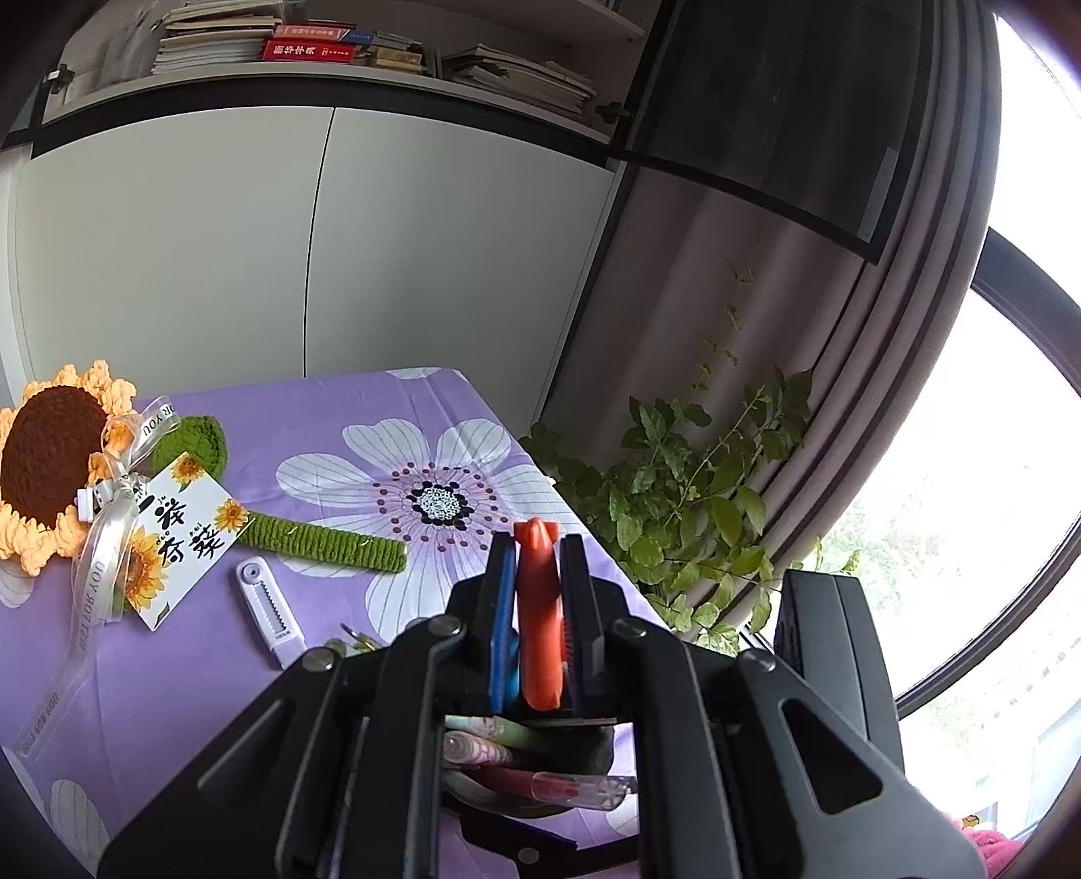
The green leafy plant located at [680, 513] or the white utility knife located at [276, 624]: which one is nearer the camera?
the white utility knife
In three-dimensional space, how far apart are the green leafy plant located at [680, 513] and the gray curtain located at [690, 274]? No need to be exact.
about 17 in
